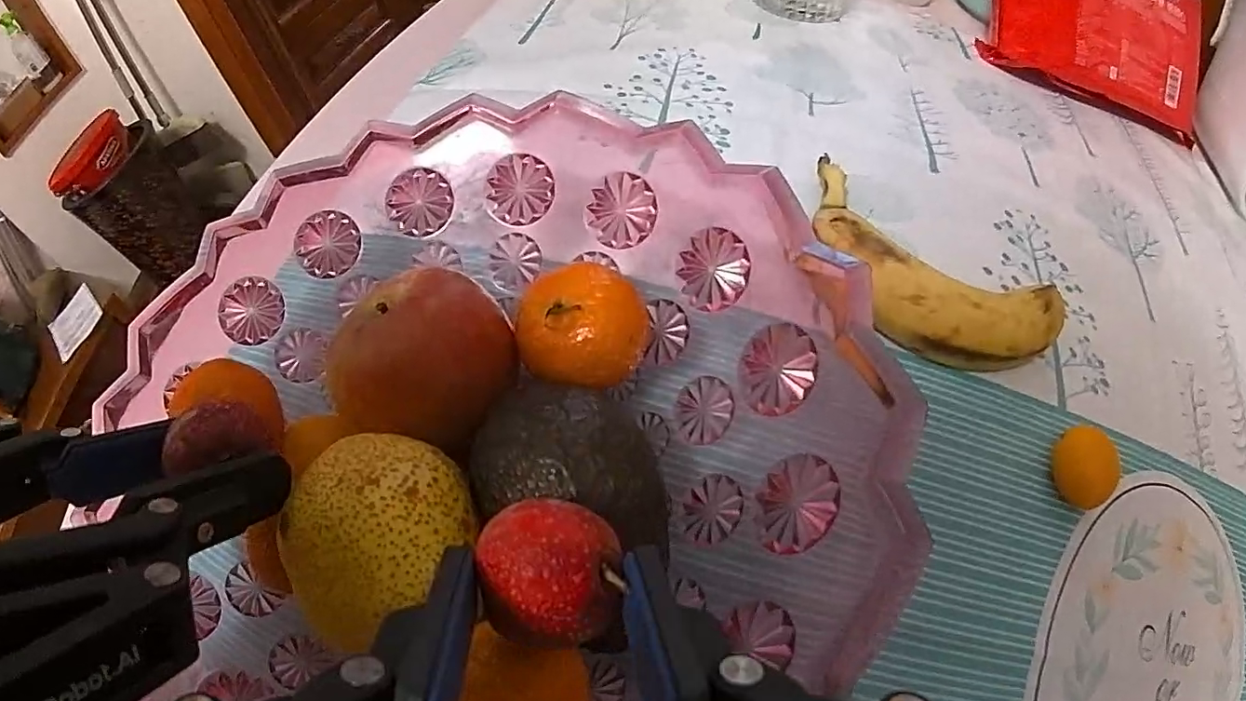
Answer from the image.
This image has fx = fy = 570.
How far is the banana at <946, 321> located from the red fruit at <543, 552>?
18.3 cm.

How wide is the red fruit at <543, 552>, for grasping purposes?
2.6 cm.

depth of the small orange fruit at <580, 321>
17.5 cm.

